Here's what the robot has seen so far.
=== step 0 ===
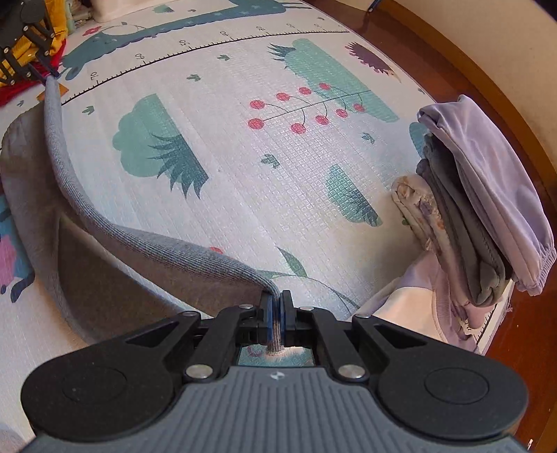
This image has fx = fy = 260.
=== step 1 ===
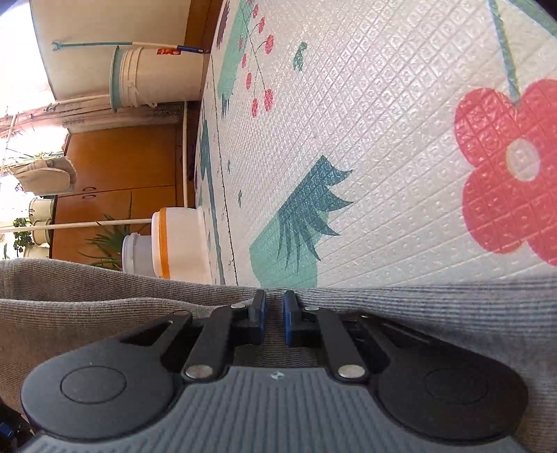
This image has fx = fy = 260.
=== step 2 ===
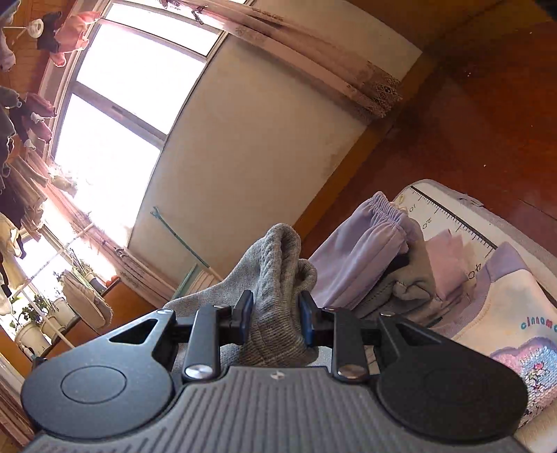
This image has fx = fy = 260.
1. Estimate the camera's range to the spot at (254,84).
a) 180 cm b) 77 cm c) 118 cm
c
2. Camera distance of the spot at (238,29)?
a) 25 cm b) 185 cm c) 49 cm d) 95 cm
d
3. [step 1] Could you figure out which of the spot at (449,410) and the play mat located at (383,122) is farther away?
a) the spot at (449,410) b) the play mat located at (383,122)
b
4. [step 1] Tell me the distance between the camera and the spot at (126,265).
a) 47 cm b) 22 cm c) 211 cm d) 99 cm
d
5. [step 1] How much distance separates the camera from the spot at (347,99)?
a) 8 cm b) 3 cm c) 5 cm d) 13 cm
d
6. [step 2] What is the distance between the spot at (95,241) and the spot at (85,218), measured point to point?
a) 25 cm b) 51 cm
a
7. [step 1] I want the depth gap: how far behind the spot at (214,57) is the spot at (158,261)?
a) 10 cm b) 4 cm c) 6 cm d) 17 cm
d
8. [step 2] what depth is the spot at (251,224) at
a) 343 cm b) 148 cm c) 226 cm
b
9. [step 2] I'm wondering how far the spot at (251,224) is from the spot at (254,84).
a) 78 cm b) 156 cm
a
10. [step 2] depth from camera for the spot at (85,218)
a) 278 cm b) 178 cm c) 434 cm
b
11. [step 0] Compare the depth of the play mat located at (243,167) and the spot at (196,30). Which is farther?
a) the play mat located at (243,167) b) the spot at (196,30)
b
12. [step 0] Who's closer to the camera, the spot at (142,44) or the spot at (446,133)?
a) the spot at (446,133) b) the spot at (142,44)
a
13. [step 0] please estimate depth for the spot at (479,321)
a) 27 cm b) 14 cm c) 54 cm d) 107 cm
a
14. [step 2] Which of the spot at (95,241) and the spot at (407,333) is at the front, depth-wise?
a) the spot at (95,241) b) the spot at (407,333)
b
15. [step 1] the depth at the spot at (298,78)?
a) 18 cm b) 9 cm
a
